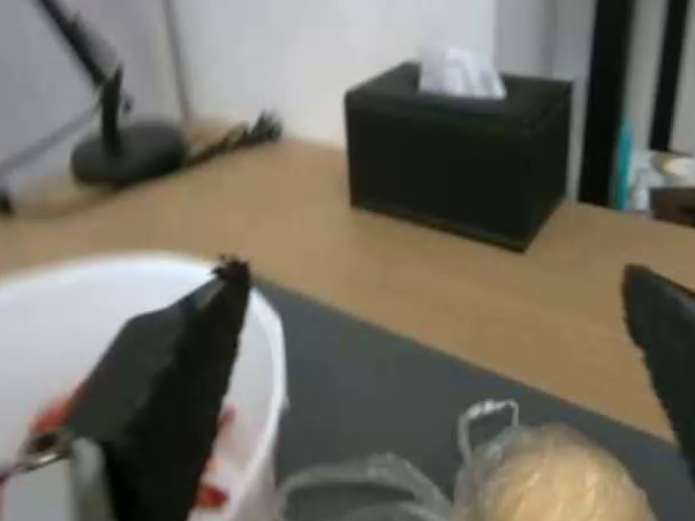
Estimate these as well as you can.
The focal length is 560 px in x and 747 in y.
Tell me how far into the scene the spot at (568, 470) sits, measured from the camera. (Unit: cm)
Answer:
23.4
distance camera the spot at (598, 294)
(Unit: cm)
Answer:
43.8
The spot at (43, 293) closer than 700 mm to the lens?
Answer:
yep
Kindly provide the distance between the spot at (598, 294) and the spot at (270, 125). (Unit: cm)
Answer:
48.4
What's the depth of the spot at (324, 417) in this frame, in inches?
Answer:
14.2
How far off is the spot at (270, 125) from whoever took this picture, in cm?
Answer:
77.8
